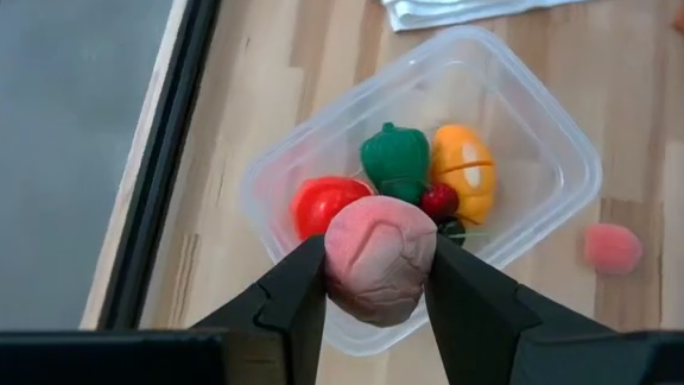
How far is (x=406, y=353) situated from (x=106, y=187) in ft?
4.106

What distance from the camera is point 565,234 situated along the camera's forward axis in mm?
273

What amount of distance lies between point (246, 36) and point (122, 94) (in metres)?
1.180

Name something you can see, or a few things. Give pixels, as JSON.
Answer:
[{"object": "tupperware", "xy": [553, 126]}]

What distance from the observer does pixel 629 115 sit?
0.933 feet

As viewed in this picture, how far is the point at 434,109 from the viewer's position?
0.296m

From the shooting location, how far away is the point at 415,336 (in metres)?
0.269

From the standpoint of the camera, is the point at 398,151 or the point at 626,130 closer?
the point at 398,151

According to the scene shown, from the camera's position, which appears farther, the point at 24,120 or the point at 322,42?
the point at 24,120

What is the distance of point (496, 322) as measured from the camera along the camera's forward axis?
0.064 m

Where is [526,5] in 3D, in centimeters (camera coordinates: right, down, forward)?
(14.8, -15.0, 30.3)

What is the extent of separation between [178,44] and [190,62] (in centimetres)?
1.8

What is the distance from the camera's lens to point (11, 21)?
1.375 m

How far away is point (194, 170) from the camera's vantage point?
304 millimetres

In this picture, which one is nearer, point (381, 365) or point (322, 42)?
point (381, 365)

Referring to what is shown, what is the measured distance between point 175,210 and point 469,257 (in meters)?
0.263

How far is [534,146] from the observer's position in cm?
28.6

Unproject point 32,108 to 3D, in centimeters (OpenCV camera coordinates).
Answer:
(-105.1, -28.5, 130.0)
